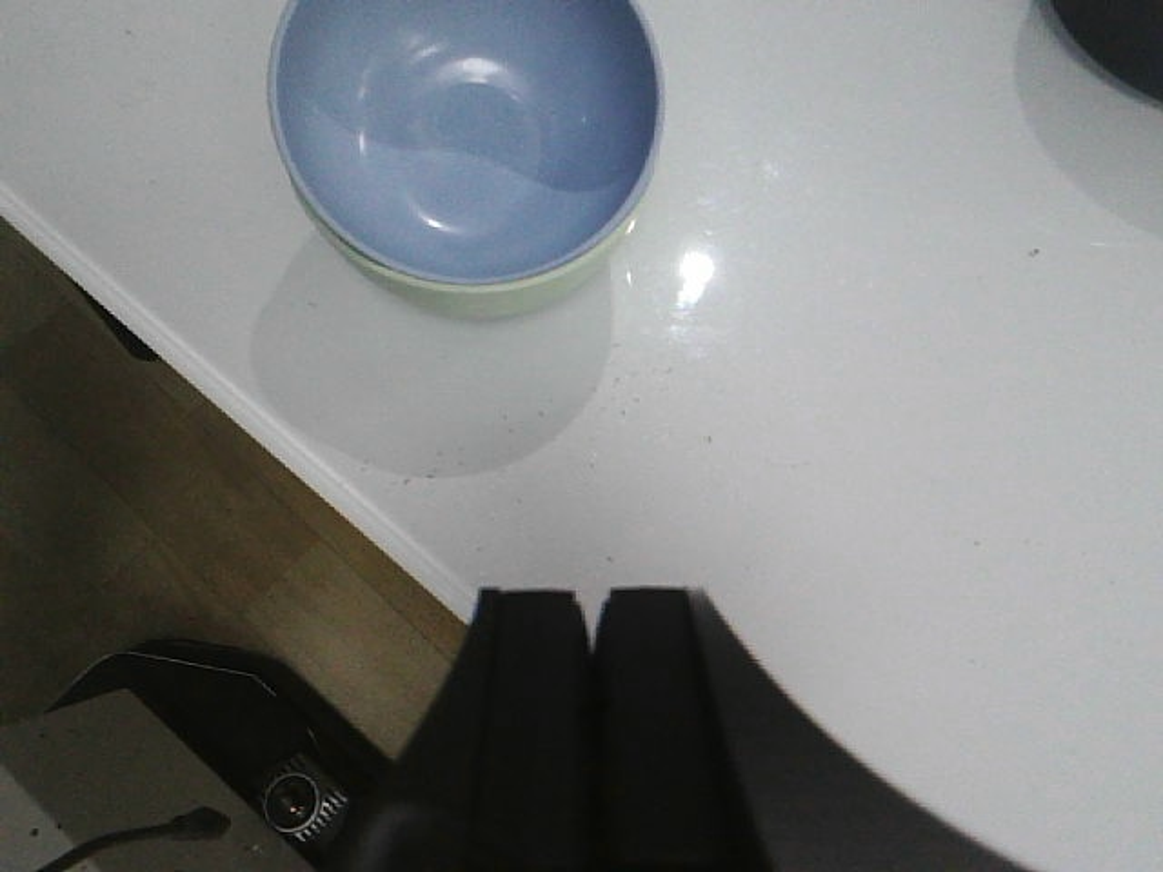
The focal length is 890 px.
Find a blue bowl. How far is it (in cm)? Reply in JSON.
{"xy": [469, 140], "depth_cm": 36.8}
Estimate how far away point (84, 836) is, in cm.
64.2
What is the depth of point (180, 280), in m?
0.362
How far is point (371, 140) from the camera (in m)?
0.354
